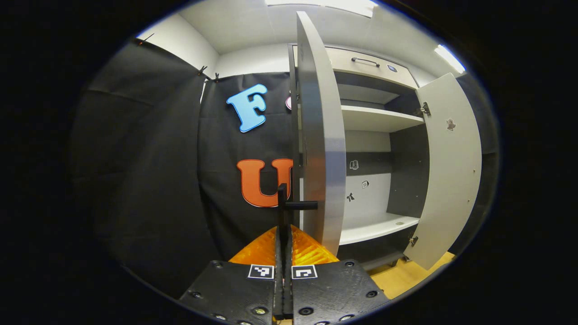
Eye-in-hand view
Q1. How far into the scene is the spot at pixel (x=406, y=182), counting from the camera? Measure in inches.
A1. ~17.6 inches

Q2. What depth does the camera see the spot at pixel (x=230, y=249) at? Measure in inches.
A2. ~27.8 inches

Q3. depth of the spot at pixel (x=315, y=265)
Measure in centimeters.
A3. ~6.5 centimeters

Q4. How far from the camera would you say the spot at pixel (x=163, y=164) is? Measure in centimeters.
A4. ~49.7 centimeters

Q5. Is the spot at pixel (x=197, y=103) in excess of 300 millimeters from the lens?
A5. Yes

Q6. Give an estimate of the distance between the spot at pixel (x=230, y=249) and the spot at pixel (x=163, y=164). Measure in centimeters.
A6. ~67.6 centimeters

